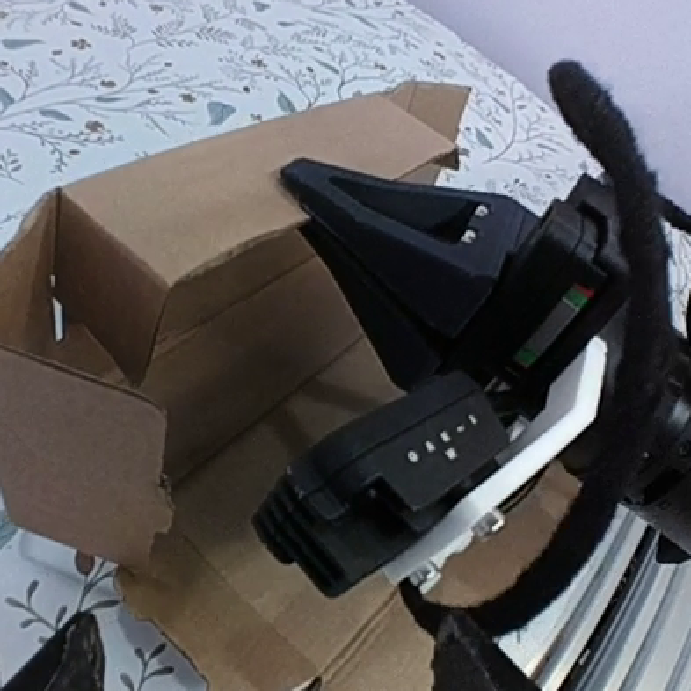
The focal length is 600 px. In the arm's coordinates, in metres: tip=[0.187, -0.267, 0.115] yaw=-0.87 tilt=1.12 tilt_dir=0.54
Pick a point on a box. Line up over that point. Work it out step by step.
Box: pixel (213, 354)
Spot straight below the gripper: (164, 689)
Error right in the picture ≈ 0.008 m
Error up in the picture ≈ 0.138 m
Picture right, in the arm's axes = (cos(yaw), sin(yaw)) = (cos(-0.87), sin(-0.87)) = (0.645, -0.764)
Picture up, in the arm's axes = (-sin(yaw), cos(yaw)) = (0.764, 0.645)
Move = error right × picture right + error up × picture up = 0.008 × (0.645, -0.764) + 0.138 × (0.764, 0.645) = (0.111, 0.083) m
Goal = tip + move = (0.187, -0.267) + (0.111, 0.083) = (0.298, -0.184) m
Distance to move = √(0.111² + 0.083²) = 0.139 m
Lined up already (within 0.02 m)? 0.139 ≥ 0.02, so no
